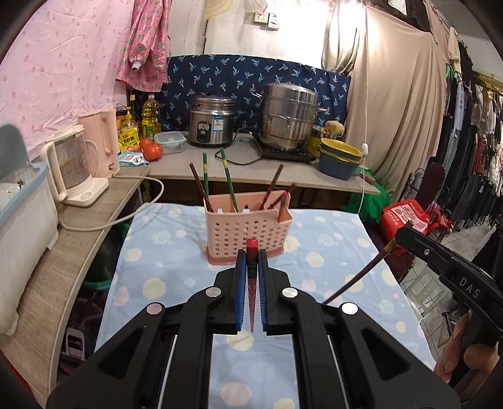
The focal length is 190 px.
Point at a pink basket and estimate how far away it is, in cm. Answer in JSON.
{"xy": [229, 229], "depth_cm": 37.0}
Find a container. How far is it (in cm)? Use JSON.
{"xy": [173, 141], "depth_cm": 80.3}
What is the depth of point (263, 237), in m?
0.413
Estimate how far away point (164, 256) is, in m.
0.413
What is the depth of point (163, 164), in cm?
74.6
